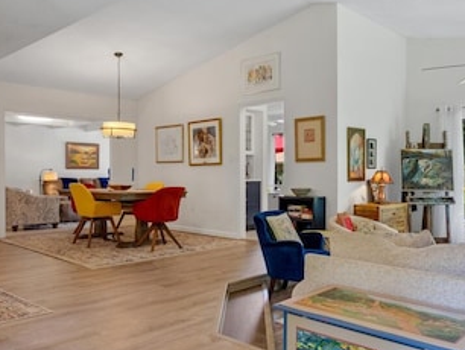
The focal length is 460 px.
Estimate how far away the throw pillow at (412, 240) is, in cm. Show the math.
Opposite edges: (392, 242), (434, 238)
Real size ≈ 24.7 cm
Size in the image = √((434 − 392)² + (242 − 238)²) = 42 px
Depth = focal length × real size / size in the image = 460 × 24.7 / 42 = 270.5 cm
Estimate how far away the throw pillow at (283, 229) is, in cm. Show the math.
Opposite edges: (284, 212), (297, 242)
Real size ≈ 31.0 cm
Size in the image = √((297 − 284)² + (242 − 212)²) = 33 px
Depth = focal length × real size / size in the image = 460 × 31.0 / 33 = 432.1 cm
